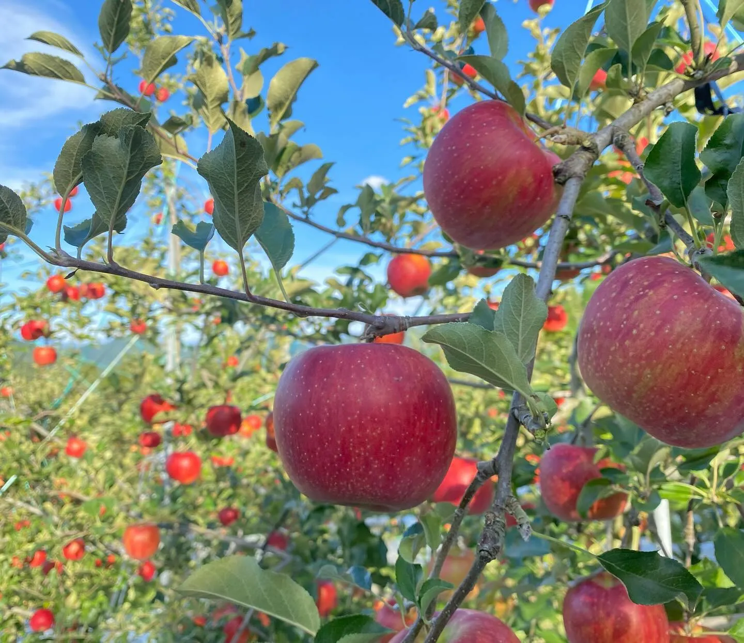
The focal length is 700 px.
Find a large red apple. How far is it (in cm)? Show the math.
Pixel: (365, 425)
Opposite edges: (274, 400), (454, 450)
Span in pixels = sqrt((454 - 274)**2 + (450 - 400)**2) = 187 px
True span ~ 9.1 cm
Depth = focal length * true span / span in pixels = 700 * 9.1 / 187 = 34.1 cm
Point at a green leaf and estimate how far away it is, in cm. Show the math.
Pixel: (253, 590)
Opposite edges: (191, 574), (316, 611)
Span in pixels = sqrt((316 - 191)**2 + (611 - 574)**2) = 130 px
True span ~ 6.5 cm
Depth = focal length * true span / span in pixels = 700 * 6.5 / 130 = 35.0 cm
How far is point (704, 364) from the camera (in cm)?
28.2
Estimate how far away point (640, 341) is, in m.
0.292
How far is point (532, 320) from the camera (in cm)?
27.3
